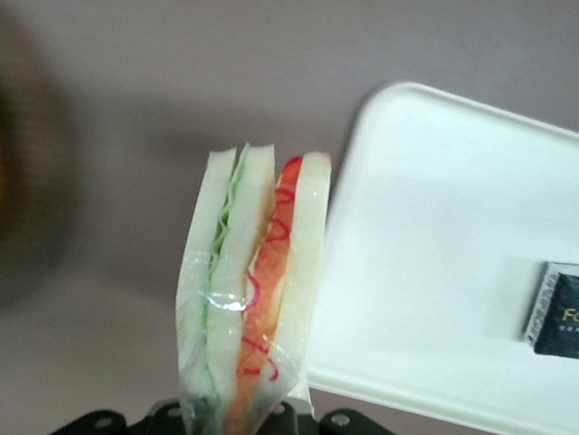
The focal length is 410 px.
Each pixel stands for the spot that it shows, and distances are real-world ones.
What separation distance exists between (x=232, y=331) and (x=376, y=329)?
0.249 m

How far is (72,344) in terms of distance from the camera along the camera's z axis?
36.9 centimetres

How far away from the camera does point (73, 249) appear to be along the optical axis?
1.116 ft

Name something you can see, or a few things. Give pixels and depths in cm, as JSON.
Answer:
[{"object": "sandwich", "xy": [255, 290], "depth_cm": 13.0}]

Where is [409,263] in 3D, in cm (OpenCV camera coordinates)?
(9.8, 3.8, 32.9)

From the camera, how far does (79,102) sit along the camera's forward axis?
12.01 inches

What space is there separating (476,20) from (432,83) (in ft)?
0.162

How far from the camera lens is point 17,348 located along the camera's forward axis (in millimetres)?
372

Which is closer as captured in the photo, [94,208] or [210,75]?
[210,75]

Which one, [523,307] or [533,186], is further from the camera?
[523,307]

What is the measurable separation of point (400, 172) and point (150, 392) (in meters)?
0.303

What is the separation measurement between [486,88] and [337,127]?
110 millimetres

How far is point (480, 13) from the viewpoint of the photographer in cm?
27.7

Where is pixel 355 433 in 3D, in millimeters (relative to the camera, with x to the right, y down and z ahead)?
(17, 55, 101)

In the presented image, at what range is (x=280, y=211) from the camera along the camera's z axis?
14.8cm

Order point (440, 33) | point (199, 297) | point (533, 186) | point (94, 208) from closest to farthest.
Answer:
point (199, 297) → point (440, 33) → point (533, 186) → point (94, 208)

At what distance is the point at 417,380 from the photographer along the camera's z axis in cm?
36.1

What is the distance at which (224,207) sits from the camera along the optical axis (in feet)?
0.483
